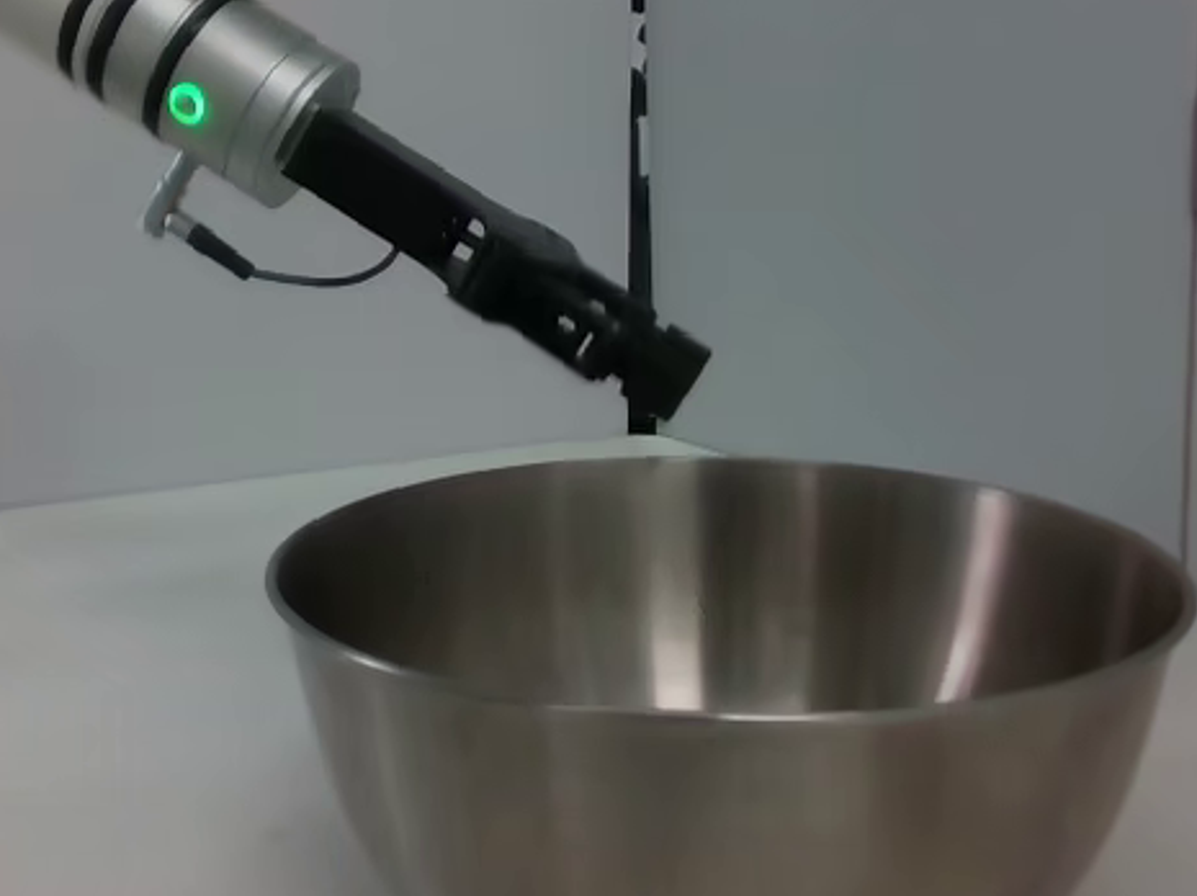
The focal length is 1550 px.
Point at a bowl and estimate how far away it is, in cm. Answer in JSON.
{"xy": [649, 765], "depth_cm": 27.9}
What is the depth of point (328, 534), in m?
0.416
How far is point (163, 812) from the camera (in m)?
0.457
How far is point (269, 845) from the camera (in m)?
0.433
